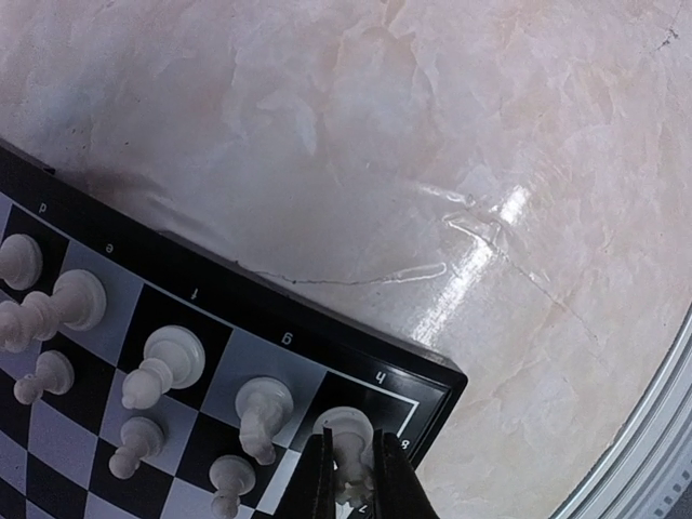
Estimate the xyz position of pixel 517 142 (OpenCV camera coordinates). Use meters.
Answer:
(0.066, -0.045, 0.133)

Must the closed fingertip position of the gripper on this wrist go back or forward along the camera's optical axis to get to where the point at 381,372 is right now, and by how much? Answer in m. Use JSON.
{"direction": "forward", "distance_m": 0.022}

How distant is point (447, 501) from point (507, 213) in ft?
0.412

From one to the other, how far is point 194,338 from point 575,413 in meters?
0.164

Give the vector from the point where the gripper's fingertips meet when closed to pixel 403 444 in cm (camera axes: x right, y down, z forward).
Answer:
(1.8, 1.2, 2.5)

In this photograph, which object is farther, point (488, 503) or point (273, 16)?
point (488, 503)

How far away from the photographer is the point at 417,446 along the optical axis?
0.120 metres

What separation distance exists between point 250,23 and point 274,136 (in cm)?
4.7

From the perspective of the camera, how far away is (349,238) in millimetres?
129

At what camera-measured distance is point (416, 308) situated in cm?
13.3

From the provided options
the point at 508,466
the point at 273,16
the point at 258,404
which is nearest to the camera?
the point at 258,404

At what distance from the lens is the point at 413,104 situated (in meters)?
0.127

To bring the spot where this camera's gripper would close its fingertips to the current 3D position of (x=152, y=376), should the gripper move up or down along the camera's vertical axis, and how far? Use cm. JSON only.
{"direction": "up", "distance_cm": 2.2}

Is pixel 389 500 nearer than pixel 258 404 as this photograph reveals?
Yes

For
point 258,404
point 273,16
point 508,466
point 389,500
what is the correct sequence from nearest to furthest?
point 389,500 → point 258,404 → point 273,16 → point 508,466

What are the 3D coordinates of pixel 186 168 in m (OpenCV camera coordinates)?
(-0.055, -0.032, 0.121)

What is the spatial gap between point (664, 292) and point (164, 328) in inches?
8.70

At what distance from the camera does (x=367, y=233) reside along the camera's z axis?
0.129m

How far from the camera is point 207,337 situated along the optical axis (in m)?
0.109

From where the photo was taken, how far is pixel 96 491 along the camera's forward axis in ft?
0.358

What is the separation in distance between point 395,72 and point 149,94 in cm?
8.9

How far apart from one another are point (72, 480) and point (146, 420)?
0.182 ft

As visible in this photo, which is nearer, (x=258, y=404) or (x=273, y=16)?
(x=258, y=404)

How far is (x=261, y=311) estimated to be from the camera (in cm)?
11.1

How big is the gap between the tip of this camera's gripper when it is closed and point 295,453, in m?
0.031

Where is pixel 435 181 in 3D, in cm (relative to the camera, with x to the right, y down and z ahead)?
(3.1, -2.8, 13.0)

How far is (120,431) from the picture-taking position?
10.8 centimetres
